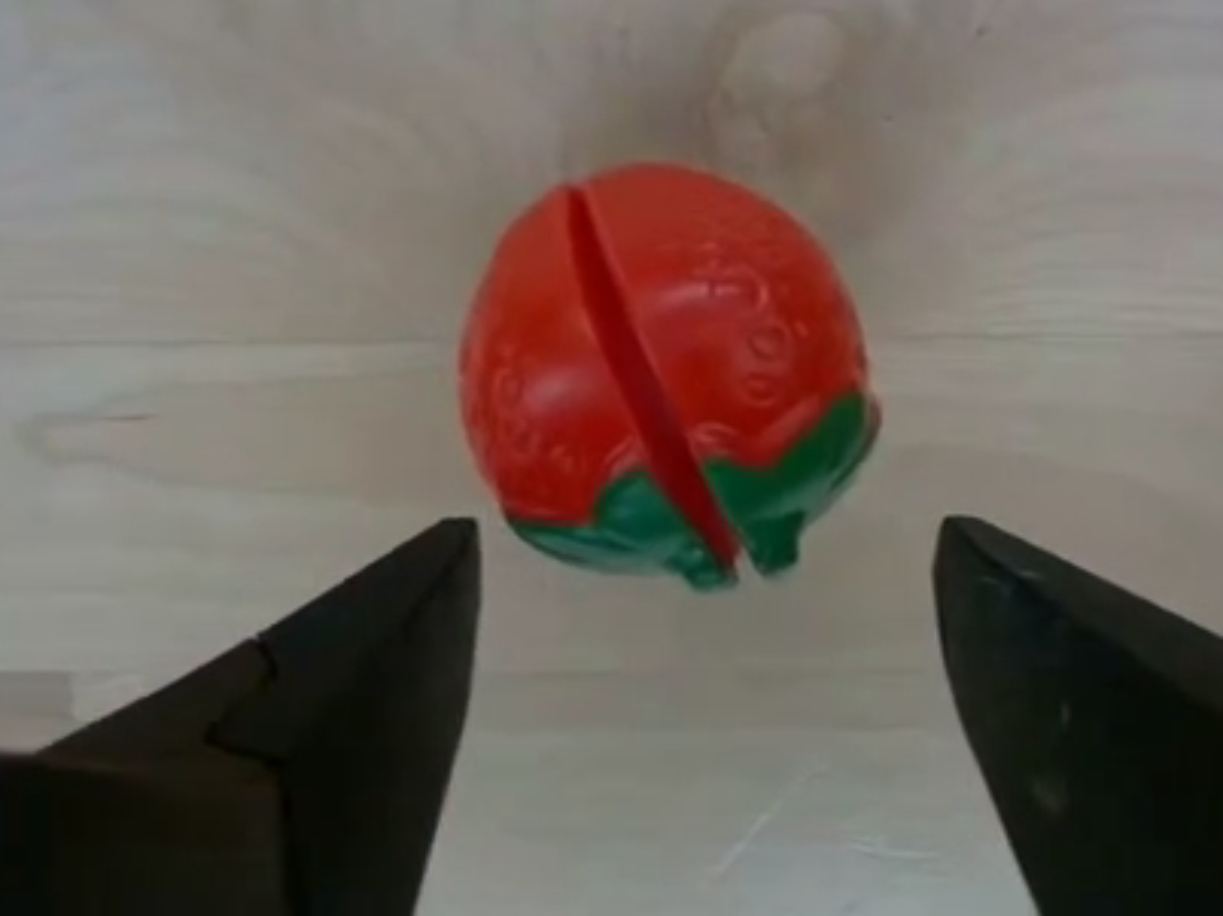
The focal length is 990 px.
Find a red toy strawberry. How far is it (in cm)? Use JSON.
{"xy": [664, 394], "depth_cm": 9.0}
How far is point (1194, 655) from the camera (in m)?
0.07
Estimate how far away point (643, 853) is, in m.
0.14
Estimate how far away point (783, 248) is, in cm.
9.6
